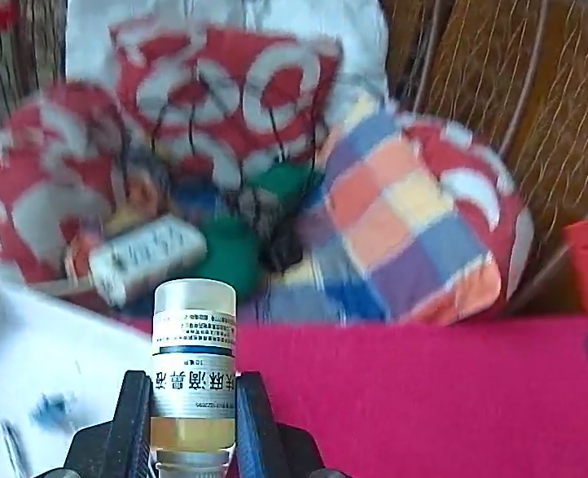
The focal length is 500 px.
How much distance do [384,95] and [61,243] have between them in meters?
0.61

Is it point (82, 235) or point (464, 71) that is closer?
point (82, 235)

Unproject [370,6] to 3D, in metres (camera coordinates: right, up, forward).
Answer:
(0.156, 0.419, 0.844)

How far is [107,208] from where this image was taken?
1.804 ft

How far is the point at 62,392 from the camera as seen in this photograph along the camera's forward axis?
375 mm

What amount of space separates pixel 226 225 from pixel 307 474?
1.718ft

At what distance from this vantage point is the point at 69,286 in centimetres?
44.3

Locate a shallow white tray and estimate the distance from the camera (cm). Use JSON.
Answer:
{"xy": [50, 339], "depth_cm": 41.1}

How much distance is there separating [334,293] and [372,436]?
20.1 cm

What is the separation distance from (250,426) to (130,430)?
2.4 cm

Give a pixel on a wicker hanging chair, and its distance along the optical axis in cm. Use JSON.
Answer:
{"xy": [522, 63], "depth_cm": 70.0}

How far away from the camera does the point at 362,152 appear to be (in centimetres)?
70.7

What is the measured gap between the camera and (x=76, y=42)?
28.23 inches

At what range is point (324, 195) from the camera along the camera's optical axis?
72.9cm

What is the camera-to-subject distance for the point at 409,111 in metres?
0.87

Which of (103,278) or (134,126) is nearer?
(103,278)

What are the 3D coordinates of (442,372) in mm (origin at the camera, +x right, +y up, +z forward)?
(159, -134, 496)

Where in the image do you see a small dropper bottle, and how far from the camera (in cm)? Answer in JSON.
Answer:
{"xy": [194, 380], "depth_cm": 10.5}

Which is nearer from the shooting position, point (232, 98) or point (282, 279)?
point (282, 279)

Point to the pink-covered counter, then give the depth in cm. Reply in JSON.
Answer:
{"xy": [441, 429], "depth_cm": 44.3}

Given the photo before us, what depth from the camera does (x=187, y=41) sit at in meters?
0.74
